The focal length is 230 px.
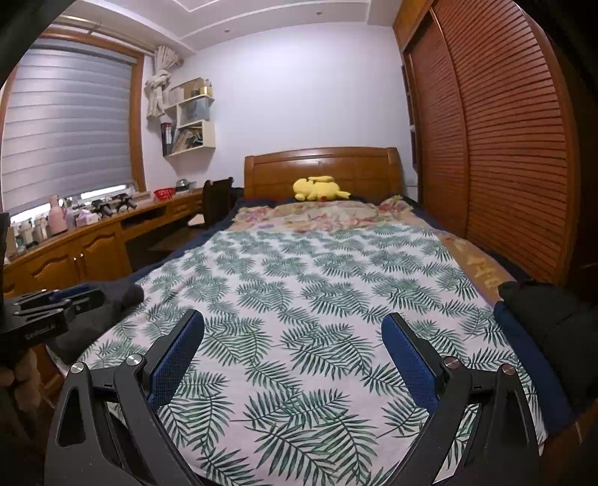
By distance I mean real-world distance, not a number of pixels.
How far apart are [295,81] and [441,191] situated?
5.507ft

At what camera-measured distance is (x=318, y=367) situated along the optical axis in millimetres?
375

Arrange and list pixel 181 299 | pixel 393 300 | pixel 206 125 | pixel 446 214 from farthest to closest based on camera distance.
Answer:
pixel 206 125 → pixel 446 214 → pixel 181 299 → pixel 393 300

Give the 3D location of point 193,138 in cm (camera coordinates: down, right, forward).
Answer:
(-109.8, -100.0, 197.5)

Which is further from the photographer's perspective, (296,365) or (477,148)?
(477,148)

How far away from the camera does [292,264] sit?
2.795 ft

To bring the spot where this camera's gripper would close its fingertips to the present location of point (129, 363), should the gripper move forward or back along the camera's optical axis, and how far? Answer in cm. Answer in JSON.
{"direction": "back", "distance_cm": 6.4}

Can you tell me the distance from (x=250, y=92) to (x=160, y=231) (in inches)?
63.06

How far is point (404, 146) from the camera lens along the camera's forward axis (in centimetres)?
184.4

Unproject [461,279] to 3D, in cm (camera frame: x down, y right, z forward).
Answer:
(9.1, 48.8, 53.1)

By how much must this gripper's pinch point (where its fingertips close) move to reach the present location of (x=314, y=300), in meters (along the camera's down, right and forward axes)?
(0.104, 0.058, 0.477)

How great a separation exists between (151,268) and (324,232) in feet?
2.916

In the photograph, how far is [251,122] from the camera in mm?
2021

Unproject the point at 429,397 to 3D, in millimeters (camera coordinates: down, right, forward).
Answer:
(55, 50, 61)

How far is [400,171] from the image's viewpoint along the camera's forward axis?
1869 mm

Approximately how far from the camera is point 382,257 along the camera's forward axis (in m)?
0.798

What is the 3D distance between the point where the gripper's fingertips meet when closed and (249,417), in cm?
26.2

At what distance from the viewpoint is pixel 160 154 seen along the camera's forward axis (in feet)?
6.516

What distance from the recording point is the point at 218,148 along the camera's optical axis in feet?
7.091

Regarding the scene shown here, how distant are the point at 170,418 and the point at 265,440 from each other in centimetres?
15.2

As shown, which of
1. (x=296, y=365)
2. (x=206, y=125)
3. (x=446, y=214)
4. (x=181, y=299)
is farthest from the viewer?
(x=206, y=125)

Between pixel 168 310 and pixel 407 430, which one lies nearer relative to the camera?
pixel 407 430

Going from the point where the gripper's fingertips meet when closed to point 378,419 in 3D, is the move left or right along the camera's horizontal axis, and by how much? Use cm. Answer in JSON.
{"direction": "right", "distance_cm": 11.9}

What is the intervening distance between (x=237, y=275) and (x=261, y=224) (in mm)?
743

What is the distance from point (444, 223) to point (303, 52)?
206.8cm

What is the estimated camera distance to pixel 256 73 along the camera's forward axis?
6.024 feet

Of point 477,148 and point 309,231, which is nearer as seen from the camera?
point 477,148
